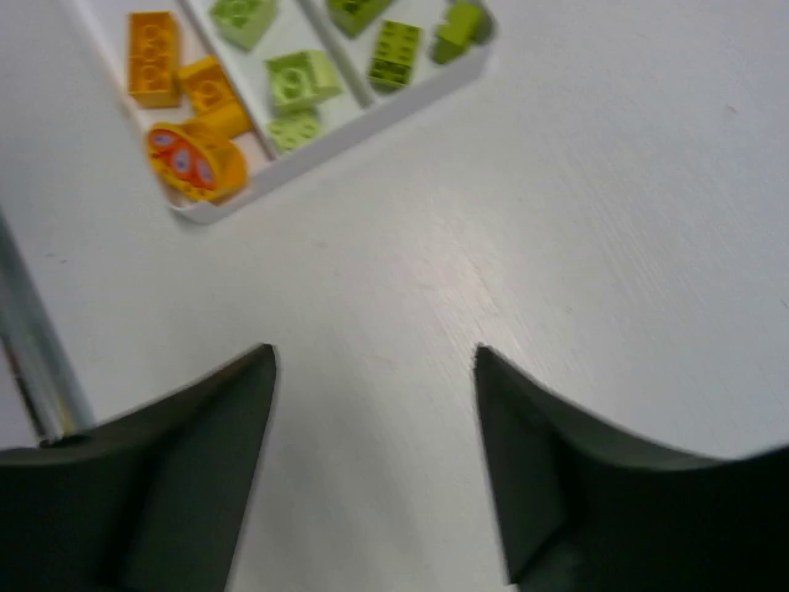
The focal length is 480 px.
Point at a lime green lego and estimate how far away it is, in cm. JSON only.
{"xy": [242, 21], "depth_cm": 35.7}
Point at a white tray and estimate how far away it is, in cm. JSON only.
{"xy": [351, 116], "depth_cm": 36.7}
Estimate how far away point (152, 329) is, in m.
0.353
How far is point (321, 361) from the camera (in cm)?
34.9
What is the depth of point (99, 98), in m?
0.372
